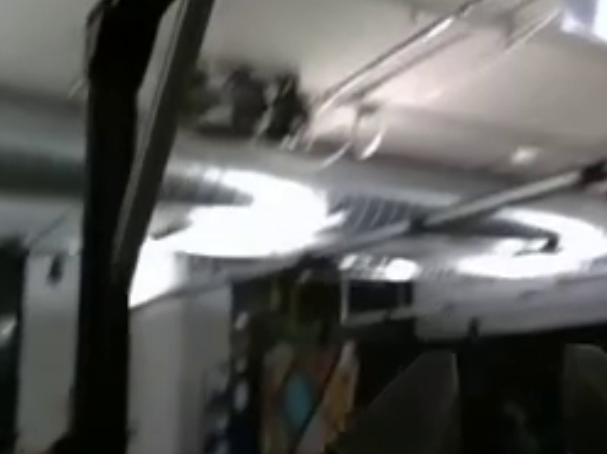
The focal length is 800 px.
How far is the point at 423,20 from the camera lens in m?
3.523

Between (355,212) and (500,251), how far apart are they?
0.927m

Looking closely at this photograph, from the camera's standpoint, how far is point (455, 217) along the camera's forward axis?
4711 mm

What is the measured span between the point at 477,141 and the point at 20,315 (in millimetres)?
3057

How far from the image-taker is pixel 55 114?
448.9cm

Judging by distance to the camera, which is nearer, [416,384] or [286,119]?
[416,384]

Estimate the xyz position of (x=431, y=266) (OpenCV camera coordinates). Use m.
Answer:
(0.803, 0.245, 4.889)

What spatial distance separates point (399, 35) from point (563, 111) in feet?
3.781

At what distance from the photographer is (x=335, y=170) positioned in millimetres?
4622

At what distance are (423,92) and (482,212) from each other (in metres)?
0.860

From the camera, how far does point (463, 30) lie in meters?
3.494

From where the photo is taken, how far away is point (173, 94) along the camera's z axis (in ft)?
2.145

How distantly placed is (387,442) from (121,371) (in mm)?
655

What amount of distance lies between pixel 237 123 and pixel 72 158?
913 millimetres

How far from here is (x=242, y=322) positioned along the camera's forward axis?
17.392ft

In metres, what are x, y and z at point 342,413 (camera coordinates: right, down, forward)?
(0.210, 0.941, 4.021)

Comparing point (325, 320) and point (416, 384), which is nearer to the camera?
point (416, 384)

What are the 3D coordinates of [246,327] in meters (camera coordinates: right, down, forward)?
(-0.343, 0.655, 5.283)

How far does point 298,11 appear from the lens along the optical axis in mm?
3524

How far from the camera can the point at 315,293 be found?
524.2 centimetres

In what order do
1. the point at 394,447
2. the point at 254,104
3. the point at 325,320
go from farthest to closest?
the point at 325,320, the point at 254,104, the point at 394,447

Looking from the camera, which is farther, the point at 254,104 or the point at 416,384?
the point at 254,104

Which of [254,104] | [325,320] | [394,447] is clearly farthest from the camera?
[325,320]
